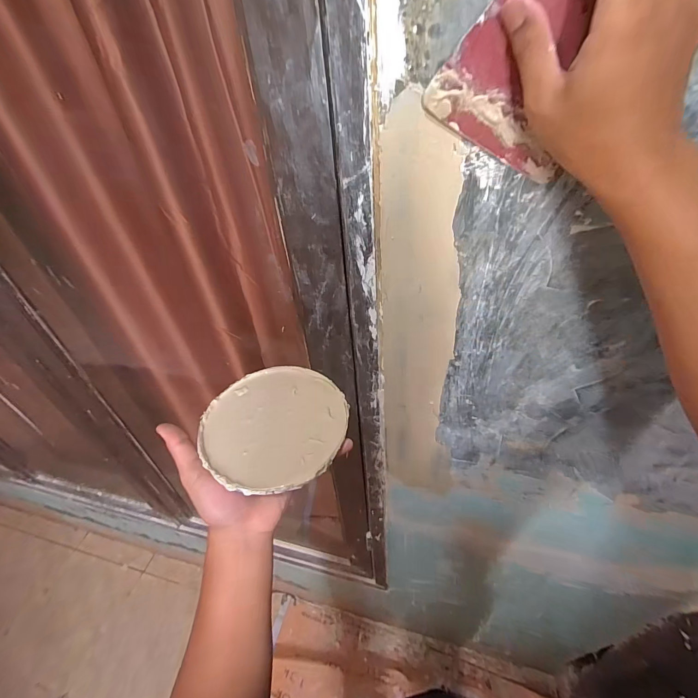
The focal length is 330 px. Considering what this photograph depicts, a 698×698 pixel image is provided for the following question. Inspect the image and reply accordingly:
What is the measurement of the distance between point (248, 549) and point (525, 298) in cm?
37.0

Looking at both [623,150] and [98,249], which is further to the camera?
[98,249]

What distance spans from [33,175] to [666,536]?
1.280m

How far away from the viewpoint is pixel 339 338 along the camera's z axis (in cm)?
47.1

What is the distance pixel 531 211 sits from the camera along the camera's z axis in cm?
30.2

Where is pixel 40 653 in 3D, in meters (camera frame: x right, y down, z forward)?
(-1.063, 1.050, 1.155)

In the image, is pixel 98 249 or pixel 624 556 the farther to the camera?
pixel 98 249

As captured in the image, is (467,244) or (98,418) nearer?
(467,244)

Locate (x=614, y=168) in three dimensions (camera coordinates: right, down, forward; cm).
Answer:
(17.0, -11.6, 21.4)

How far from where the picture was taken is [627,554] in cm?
59.7

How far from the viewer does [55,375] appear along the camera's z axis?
0.758 m

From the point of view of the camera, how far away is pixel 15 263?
0.626 m

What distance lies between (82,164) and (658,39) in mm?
873

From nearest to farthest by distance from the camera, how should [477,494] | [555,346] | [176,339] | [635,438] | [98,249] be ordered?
[555,346]
[635,438]
[477,494]
[98,249]
[176,339]

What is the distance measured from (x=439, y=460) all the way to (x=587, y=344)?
0.969ft

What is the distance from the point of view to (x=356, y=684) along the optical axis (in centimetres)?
109.8

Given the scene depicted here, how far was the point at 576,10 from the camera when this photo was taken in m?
0.207

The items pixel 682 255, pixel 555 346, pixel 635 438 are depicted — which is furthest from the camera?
pixel 635 438

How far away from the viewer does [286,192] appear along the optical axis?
361mm

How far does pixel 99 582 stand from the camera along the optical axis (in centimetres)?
135.4

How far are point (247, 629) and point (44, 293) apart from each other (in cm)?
72.7

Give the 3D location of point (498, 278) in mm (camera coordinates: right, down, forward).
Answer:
(155, -73, 348)

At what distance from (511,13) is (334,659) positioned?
159.5 cm
